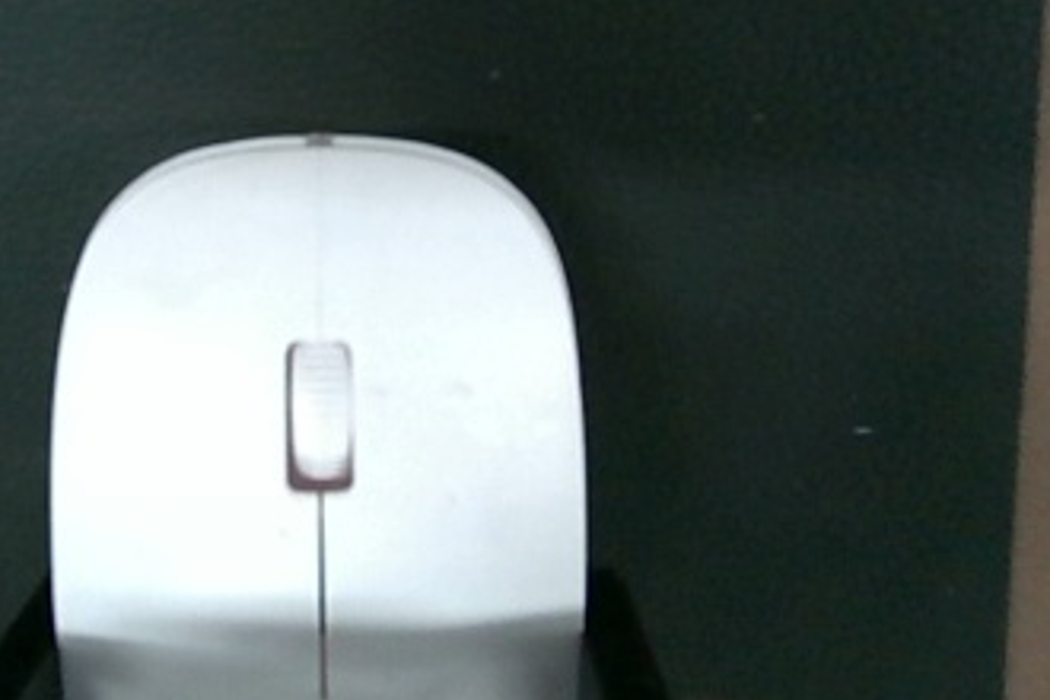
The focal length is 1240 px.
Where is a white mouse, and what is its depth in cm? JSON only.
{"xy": [319, 421], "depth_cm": 13.2}
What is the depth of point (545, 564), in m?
0.134
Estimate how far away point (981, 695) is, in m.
0.169
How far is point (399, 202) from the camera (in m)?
0.133
